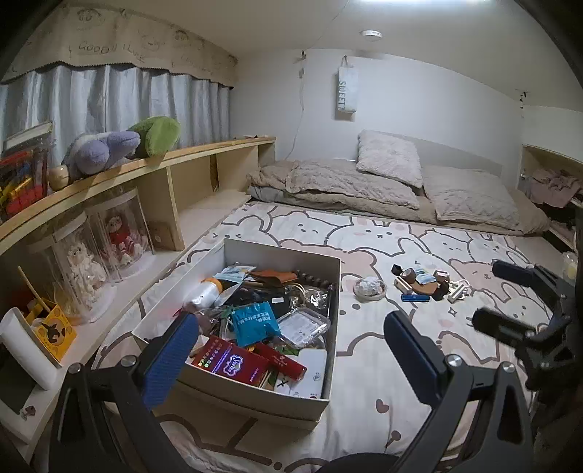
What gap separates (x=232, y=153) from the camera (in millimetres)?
1112

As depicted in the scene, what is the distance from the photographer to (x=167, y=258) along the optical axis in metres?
0.564

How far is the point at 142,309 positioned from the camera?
1.336 feet

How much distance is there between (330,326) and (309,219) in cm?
64.5

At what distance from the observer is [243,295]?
0.397 m

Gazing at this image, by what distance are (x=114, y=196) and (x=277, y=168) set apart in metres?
0.858

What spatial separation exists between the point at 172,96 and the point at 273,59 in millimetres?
767

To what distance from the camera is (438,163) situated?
1167 mm

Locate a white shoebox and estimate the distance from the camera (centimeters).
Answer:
(254,396), 21.0 centimeters

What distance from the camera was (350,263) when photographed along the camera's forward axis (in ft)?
2.172

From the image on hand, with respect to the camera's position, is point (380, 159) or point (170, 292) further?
point (380, 159)

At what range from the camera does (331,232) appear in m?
0.835

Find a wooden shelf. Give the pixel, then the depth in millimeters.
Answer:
(204, 153), 635 millimeters

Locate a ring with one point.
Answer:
(368, 287)

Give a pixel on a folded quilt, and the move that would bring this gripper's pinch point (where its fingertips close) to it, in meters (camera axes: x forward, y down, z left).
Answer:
(364, 181), offset (0.899, -0.371, -0.372)

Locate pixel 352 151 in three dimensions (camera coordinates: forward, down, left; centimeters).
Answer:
(130.0, -62.7, -40.5)

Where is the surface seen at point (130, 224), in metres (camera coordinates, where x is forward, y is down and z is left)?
(0.502, -0.070, 0.438)

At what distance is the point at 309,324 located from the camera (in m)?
0.333

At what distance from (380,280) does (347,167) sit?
77.9 cm

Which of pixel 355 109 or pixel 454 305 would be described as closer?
pixel 454 305

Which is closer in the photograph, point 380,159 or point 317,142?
point 380,159
